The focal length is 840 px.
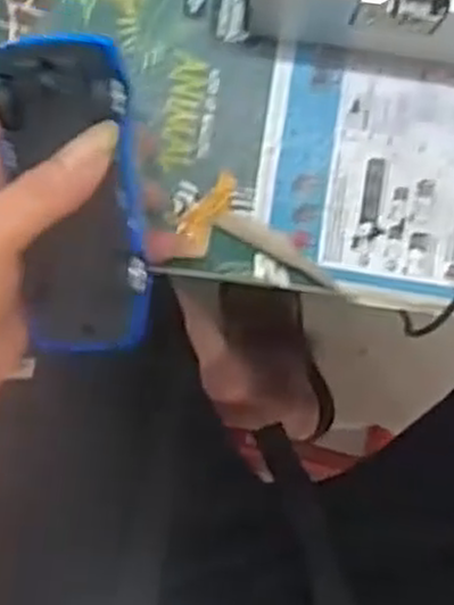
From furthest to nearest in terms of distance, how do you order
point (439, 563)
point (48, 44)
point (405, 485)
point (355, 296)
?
point (405, 485), point (439, 563), point (355, 296), point (48, 44)

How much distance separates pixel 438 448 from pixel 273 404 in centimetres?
38.4

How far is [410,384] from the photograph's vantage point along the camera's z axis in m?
1.095

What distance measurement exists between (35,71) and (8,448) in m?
0.379

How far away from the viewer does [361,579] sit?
0.550 m

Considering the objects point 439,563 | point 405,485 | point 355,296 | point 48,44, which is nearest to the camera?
point 48,44

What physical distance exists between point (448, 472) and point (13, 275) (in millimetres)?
396

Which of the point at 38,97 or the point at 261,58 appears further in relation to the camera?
the point at 261,58

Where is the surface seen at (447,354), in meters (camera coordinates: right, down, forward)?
(0.279, 0.064, 1.063)

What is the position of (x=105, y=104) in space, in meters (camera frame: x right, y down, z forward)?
(-0.047, -0.077, 0.321)

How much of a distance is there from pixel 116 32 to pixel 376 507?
14.22 inches

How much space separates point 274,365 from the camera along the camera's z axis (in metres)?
1.046

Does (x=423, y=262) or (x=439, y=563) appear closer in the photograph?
(x=423, y=262)

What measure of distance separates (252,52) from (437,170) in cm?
11.0

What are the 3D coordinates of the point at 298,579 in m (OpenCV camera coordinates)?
(0.046, 0.174, 0.557)

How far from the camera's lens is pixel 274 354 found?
3.452 ft

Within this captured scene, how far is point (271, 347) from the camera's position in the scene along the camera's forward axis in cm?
105.3

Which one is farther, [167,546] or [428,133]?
[167,546]

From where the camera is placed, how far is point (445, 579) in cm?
54.0

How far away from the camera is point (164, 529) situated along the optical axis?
0.577 m

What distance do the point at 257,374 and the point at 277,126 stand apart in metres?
0.644

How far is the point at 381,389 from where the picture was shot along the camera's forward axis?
3.657ft

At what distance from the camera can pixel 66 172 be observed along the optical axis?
1.016 feet
